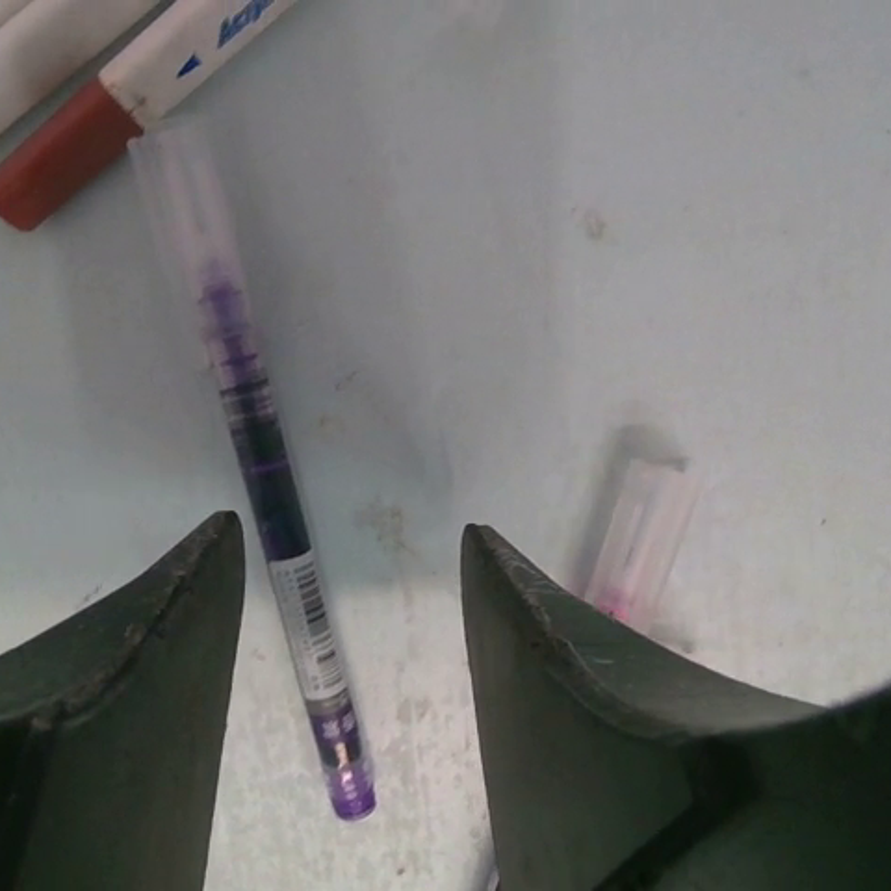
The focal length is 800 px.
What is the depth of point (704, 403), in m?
0.158
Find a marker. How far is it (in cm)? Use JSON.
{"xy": [173, 56], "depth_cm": 13.9}
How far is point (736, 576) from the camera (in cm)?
16.4
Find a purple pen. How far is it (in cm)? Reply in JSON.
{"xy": [173, 162], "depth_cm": 14.7}
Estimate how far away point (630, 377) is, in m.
0.157
